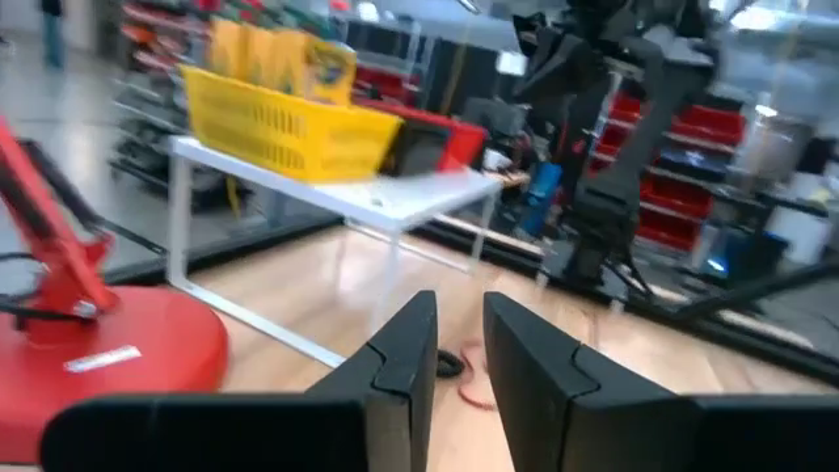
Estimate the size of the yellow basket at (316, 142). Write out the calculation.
Actual span: about 16.4 cm
Opposite edges: (188, 109), (385, 156)
Span in pixels = sqrt((385 - 188)^2 + (156 - 109)^2) = 203 px
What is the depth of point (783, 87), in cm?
341.7
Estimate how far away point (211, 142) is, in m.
0.345
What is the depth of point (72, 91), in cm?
415.5
